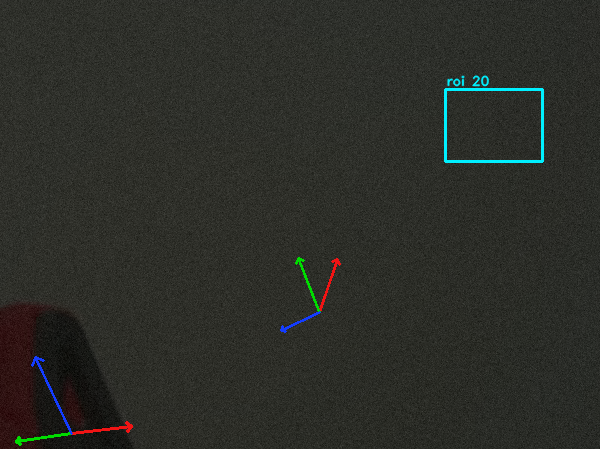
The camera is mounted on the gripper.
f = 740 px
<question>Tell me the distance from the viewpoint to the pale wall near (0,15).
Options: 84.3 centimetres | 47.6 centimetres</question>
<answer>47.6 centimetres</answer>
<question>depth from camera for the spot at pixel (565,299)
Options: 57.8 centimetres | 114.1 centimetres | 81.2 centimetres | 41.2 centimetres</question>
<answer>81.2 centimetres</answer>
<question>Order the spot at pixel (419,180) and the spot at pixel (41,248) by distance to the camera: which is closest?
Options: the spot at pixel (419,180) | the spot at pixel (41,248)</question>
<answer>the spot at pixel (41,248)</answer>
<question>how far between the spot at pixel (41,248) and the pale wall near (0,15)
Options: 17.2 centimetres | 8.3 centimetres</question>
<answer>17.2 centimetres</answer>
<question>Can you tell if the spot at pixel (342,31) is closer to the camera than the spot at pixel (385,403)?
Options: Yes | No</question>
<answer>Yes</answer>
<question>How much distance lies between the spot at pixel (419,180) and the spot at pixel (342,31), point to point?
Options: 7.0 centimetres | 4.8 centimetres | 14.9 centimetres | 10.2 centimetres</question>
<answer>14.9 centimetres</answer>
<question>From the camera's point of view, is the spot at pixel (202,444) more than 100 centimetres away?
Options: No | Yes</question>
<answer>No</answer>
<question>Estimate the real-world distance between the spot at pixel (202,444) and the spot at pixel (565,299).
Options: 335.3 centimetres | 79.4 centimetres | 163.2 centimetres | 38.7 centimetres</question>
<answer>38.7 centimetres</answer>
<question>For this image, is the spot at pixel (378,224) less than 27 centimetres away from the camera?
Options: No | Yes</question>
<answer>No</answer>
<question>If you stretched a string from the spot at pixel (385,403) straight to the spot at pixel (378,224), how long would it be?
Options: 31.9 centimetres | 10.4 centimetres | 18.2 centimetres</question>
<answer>18.2 centimetres</answer>
